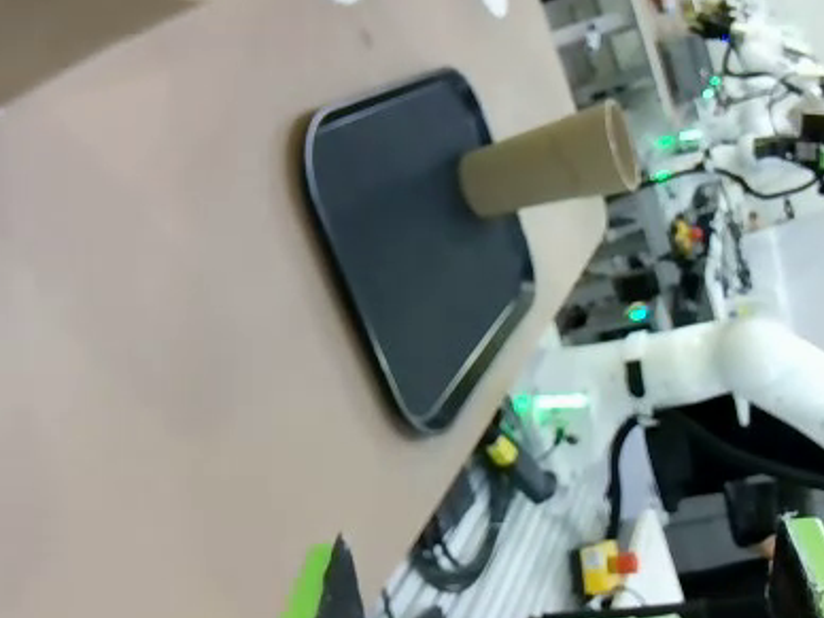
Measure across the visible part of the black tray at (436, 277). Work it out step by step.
Actual span ≈ 26.1 cm
Edges: (374, 96), (473, 385)
Span in the image = √((473 − 374)² + (385 − 96)²) = 305 px
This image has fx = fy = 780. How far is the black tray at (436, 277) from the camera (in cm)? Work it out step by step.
Depth = focal length × actual span ÷ span in the image = 780 × 26.1 ÷ 305 = 66.7 cm
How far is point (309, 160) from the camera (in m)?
0.507
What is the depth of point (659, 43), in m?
2.299
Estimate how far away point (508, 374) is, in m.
0.756
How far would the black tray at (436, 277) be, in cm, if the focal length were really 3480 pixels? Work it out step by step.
Depth = focal length × actual span ÷ span in the image = 3480 × 26.1 ÷ 305 = 297.8 cm
